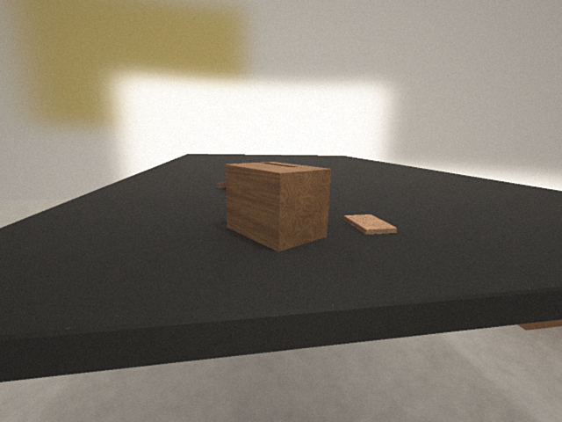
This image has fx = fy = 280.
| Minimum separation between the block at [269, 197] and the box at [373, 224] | 4.6 cm |
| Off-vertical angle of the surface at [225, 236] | 90° |
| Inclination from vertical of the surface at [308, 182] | 0° |
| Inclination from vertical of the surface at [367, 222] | 89° |
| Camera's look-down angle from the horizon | 15° |
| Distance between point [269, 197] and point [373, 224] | 14.4 cm |
